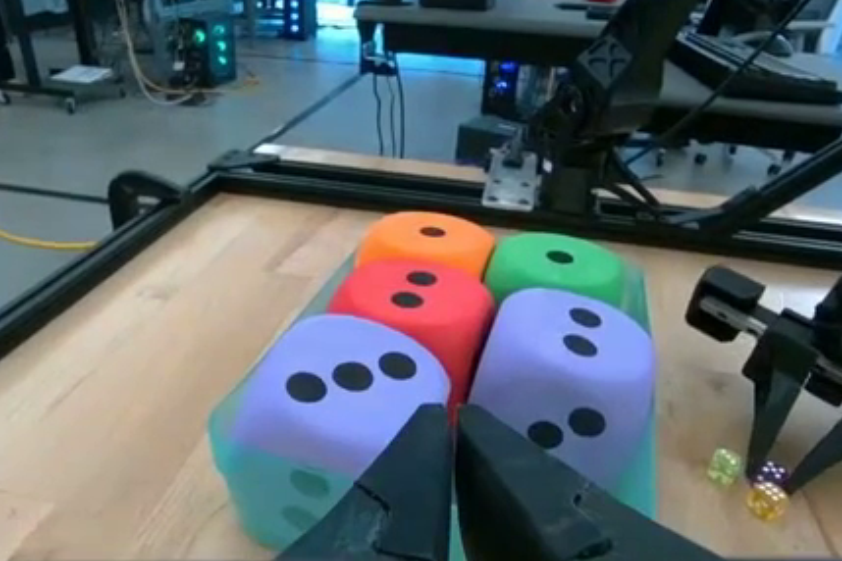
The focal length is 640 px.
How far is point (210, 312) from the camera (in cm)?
47.2
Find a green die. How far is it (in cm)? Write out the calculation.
Pixel: (538, 259)
Edges: (489, 265), (625, 272)
Span in pixels = √((625 − 489)² + (272 − 265)²) = 136 px
Actual span ≈ 8.1 cm
Depth = focal length × actual span ÷ span in pixels = 640 × 8.1 ÷ 136 = 38.1 cm
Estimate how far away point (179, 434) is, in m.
0.360
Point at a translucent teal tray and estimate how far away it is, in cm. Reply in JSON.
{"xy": [287, 493], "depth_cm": 26.7}
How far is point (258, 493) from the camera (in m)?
0.275
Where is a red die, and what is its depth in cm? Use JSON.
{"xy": [417, 297], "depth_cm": 33.7}
